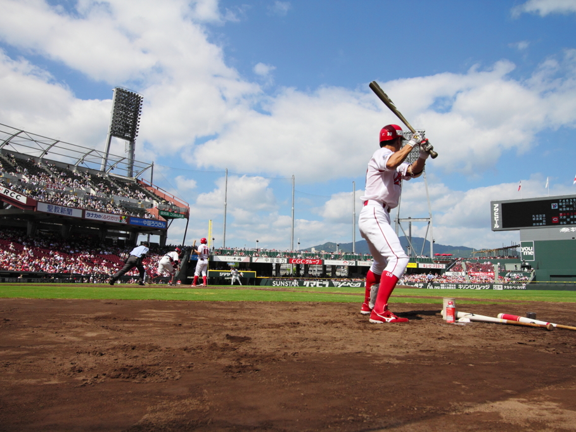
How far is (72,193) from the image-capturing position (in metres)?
34.3

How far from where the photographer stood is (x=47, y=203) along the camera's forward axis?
29.8 m

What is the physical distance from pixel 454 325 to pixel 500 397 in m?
2.81

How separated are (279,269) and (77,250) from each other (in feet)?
82.7

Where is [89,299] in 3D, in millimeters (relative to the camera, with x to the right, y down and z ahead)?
(-4011, 1685, 7798)

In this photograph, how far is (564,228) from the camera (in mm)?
39606

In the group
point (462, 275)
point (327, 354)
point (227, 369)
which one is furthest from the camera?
point (462, 275)

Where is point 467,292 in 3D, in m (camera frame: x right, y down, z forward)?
(11.92, 5.06, 25.02)

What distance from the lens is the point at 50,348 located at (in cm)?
304

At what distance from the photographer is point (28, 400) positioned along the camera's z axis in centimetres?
191

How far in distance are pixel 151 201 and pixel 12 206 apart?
13783 millimetres

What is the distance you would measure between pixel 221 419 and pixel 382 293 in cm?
351

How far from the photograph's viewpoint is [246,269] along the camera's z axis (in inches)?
1833

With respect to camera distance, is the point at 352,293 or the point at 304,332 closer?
the point at 304,332

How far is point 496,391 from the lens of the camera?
214 centimetres

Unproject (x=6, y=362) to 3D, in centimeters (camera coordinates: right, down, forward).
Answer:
(-187, 97, 258)

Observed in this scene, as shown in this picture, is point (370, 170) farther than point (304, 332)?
Yes

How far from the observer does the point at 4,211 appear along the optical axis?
3066 centimetres

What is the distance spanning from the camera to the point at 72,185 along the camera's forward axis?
36.1 meters

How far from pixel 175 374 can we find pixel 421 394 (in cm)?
147

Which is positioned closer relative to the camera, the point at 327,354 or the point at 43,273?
the point at 327,354

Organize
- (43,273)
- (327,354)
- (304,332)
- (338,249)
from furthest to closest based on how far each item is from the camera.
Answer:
(338,249) → (43,273) → (304,332) → (327,354)

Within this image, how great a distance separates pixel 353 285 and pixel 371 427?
3506 cm
